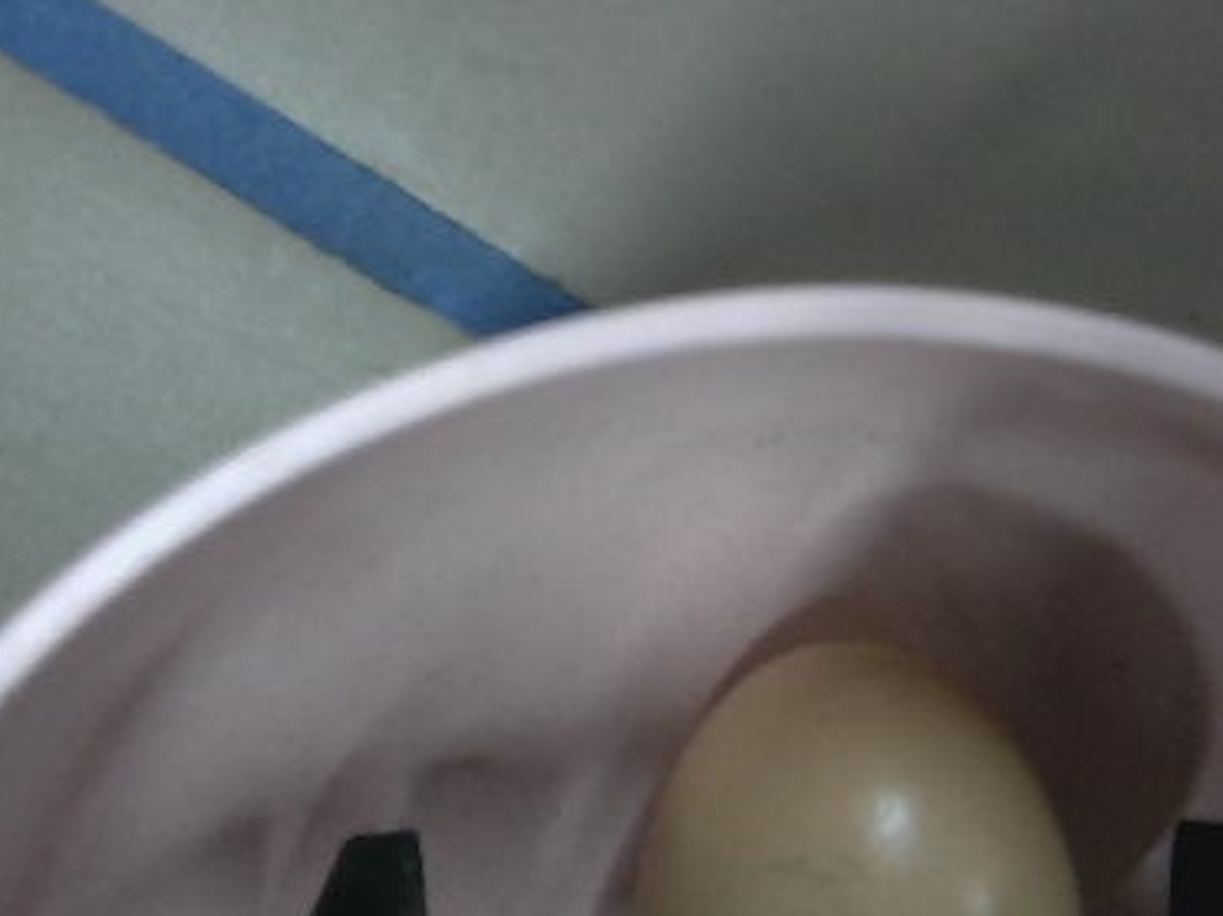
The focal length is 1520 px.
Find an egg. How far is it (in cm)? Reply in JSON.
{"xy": [855, 894], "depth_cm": 13.4}
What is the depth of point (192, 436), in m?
0.164
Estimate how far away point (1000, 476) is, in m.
0.143
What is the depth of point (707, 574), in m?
0.158
